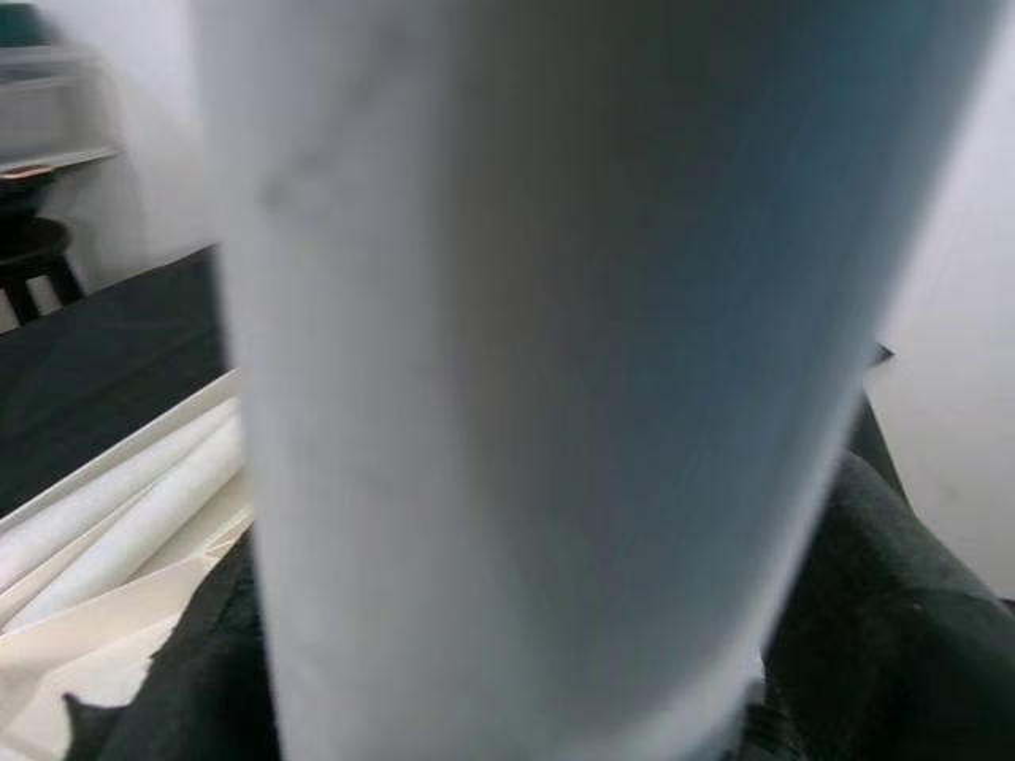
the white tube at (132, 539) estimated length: 121 millimeters
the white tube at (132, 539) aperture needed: 23 millimeters
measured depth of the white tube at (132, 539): 310 millimeters
